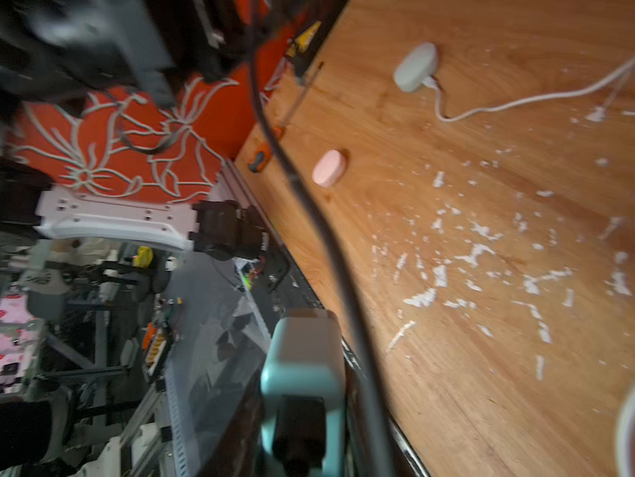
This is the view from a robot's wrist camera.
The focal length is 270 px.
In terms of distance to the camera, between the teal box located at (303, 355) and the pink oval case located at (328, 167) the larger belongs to the pink oval case.
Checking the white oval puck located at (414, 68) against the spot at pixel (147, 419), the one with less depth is the white oval puck located at (414, 68).
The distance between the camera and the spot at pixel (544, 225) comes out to 10.5 inches.
